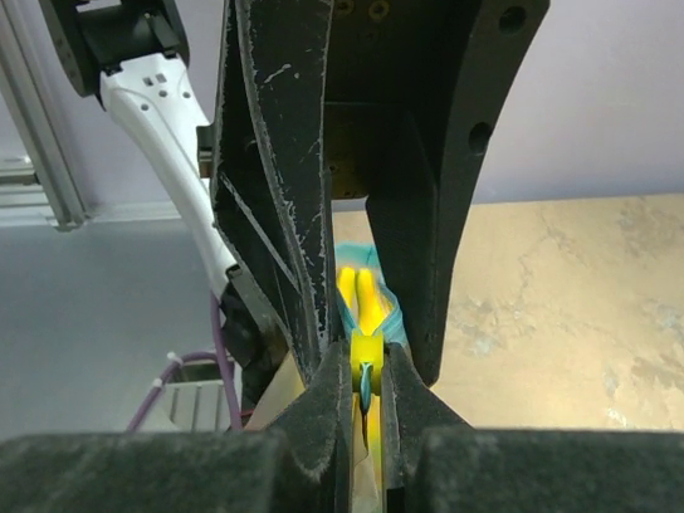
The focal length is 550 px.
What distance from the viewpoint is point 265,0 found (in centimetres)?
12.0

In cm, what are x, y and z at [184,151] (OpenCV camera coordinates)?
(-11.8, -7.9, 41.9)

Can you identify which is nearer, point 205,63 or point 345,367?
point 345,367

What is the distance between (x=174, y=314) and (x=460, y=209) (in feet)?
1.520

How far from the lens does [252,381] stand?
47.1 cm

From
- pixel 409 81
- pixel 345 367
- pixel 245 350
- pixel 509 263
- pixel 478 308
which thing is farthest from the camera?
pixel 509 263

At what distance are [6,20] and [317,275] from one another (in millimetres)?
543

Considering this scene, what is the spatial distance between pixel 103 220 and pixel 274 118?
24.23 inches

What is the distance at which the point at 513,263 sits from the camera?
0.626 meters

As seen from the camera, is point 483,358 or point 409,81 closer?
point 409,81

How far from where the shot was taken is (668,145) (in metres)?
0.711

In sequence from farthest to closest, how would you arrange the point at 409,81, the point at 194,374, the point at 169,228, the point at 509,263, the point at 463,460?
the point at 169,228 → the point at 509,263 → the point at 194,374 → the point at 409,81 → the point at 463,460

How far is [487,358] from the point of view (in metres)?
0.525

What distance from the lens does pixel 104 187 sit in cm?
68.8

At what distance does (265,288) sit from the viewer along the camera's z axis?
177 millimetres

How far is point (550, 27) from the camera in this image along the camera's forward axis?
599 millimetres

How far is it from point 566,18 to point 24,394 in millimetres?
668

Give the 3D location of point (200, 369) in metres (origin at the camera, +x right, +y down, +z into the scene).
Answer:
(-0.131, 0.105, 0.517)

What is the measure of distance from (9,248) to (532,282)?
23.67 inches

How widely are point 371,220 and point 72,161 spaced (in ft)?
1.848

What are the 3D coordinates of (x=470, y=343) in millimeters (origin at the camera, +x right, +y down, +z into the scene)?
(129, 87, 540)

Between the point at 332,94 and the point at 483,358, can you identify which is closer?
the point at 332,94

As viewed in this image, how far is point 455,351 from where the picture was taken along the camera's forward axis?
0.533m
